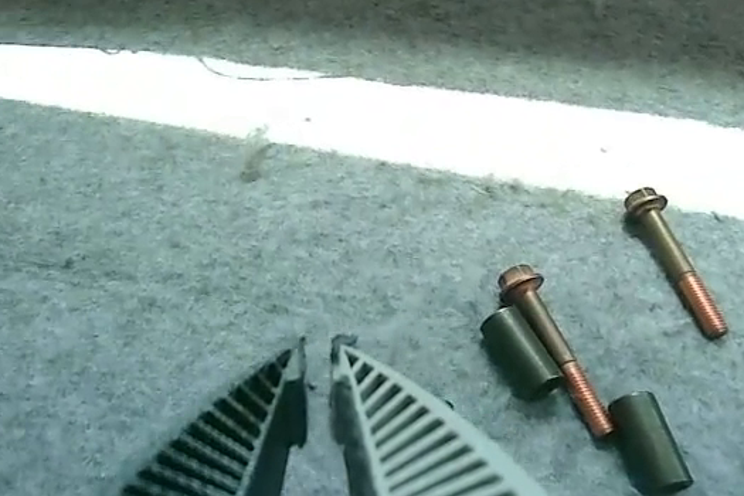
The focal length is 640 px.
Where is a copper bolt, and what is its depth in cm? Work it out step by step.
Position in the image: (644, 204)
Edge pixels: (636, 191), (726, 330)
Apparent size = √((726 - 636)² + (330 - 191)²) = 166 px
Physical size ≈ 7.3 cm
Depth = focal length · physical size / apparent size = 640 · 7.3 / 166 = 28.1 cm
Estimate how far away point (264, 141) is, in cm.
32.9
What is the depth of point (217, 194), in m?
0.30
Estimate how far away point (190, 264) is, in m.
0.28
